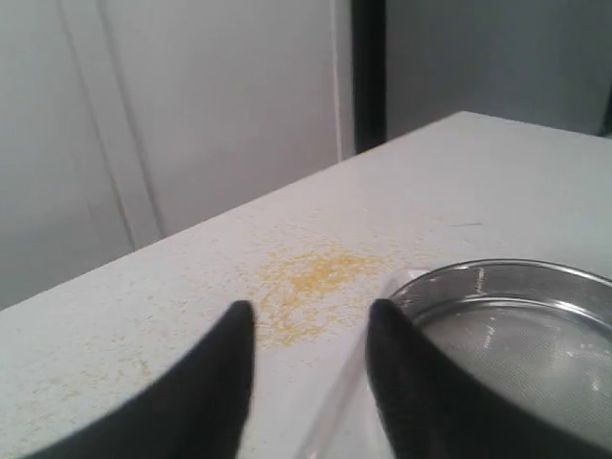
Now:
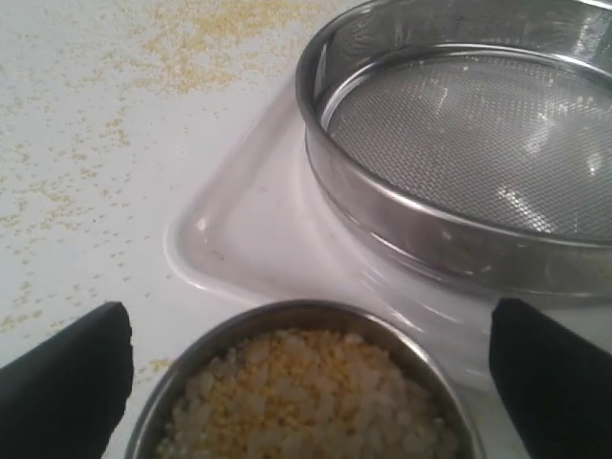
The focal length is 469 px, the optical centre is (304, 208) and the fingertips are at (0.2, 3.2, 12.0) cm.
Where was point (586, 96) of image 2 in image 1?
[586, 341]
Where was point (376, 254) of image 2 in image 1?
out of view
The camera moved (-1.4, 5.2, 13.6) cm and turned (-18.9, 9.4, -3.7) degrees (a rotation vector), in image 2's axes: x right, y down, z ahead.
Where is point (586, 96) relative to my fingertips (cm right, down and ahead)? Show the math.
In image 1: (586, 341)
Lens distortion: small
With the camera's turn undone = (586, 341) rotated by (18.9, -9.4, 3.7) degrees = (478, 192)
Disparity in x = 478 - 586 = -108 px
Pixels from centre = 478 - 304 = 174 px
Depth = (focal length * move right - pixels from centre * move ahead) / disparity = (469 * (-1.4) - 174 * 13.6) / (-108) = (-656.6 - 2366.4) / (-108) = -3023 / (-108) = 28.0 cm
Right of the camera: about 16.5 cm
Down from the camera: about -6.6 cm
Offset = (right, down, depth) - fingertips = (16.5, -6.6, 28.0) - (0.2, 3.2, 12.0) = (16.3, -9.8, 16.0) cm
Between the fingers? no
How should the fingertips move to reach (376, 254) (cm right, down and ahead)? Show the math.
In image 1: out of view, so can't triangulate
Estimated depth: about 21.4 cm
Right of the camera = (x - centre x) * depth / focal length = (376 - 304) * 21.4 / 469 = 3.3 cm
Down from the camera = (y - centre y) * depth / focal length = (254 - 208) * 21.4 / 469 = 2.1 cm
Offset = (right, down, depth) - fingertips = (3.3, 2.1, 21.4) - (0.2, 3.2, 12.0) = (3.1, -1.1, 9.4) cm
Between the fingers? no
